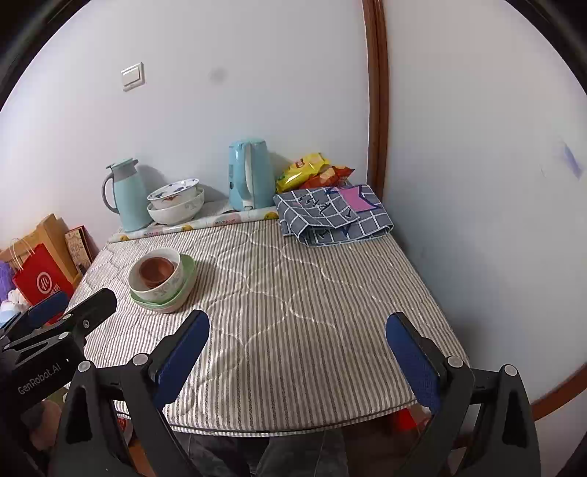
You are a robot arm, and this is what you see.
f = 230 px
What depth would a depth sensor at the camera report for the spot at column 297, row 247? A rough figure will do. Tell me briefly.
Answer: Looks like 0.51 m.
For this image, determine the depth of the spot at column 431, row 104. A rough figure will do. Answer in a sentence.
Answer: The camera is 0.39 m from the spot at column 431, row 104.
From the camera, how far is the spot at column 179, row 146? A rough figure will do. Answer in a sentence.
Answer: It's about 0.62 m away.
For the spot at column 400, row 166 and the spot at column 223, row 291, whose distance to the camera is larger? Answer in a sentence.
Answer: The spot at column 400, row 166 is further.
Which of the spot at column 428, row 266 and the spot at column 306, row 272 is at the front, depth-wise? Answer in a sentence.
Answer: The spot at column 306, row 272 is nearer the lens.
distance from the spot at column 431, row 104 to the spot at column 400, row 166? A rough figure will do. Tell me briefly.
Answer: Somewhere around 0.25 m.
